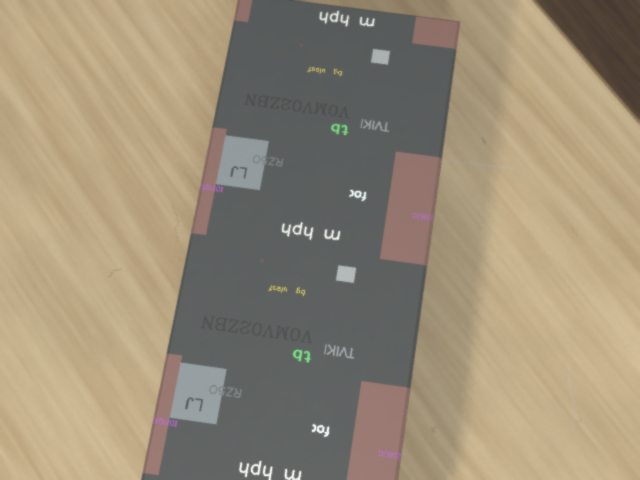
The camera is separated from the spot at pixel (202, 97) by 562 mm.
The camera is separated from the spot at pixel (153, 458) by 412 mm.
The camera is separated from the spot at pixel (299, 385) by 420 mm.
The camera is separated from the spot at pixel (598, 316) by 529 mm.
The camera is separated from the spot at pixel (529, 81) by 564 mm.
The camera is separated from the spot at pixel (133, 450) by 512 mm.
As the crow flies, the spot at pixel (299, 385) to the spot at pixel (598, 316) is 144 mm.
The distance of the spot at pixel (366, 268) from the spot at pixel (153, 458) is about 74 mm.
